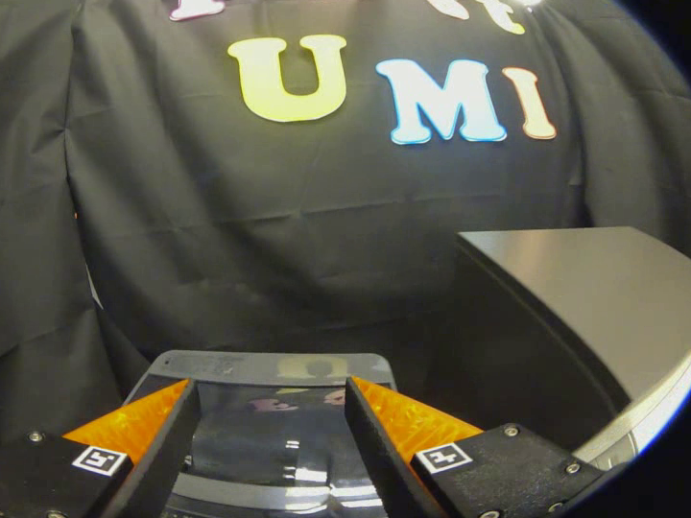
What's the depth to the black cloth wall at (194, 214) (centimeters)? 73.5cm.
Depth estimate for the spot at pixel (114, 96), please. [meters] 0.538m.
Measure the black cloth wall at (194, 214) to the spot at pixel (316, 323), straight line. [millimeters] 491mm.
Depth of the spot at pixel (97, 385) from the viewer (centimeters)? 56.2cm.
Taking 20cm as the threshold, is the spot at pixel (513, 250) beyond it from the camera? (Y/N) Y.
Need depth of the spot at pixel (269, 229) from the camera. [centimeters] 79.7cm.
